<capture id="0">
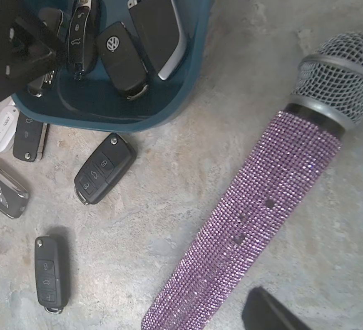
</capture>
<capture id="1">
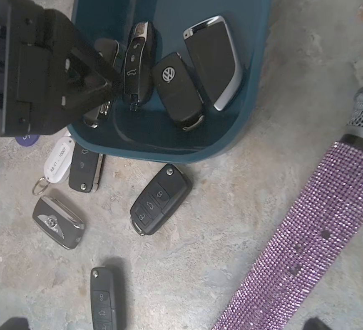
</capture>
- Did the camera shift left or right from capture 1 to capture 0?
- Right
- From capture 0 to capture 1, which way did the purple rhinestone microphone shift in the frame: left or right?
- Right
